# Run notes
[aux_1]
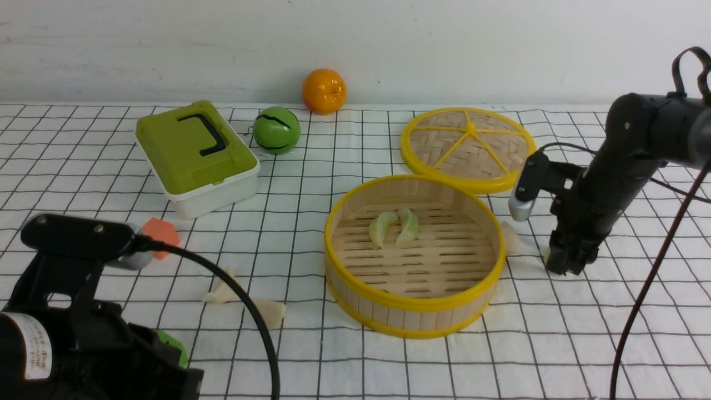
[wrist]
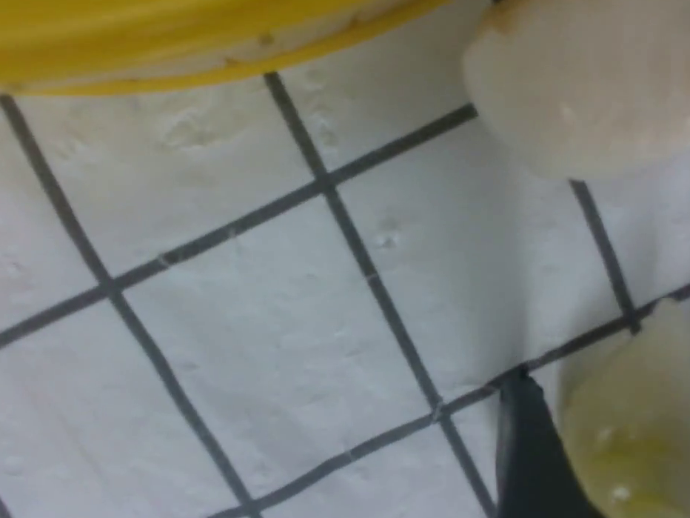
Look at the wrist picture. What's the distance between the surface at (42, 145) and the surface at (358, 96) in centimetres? 5.4 cm.
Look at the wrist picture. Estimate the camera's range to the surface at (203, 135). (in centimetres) 11.7 cm.
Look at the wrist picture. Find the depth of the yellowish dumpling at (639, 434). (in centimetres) 11.6 cm.
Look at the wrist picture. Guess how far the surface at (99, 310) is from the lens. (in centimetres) 12.1 cm.
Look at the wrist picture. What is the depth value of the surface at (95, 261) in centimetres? 12.0 cm.
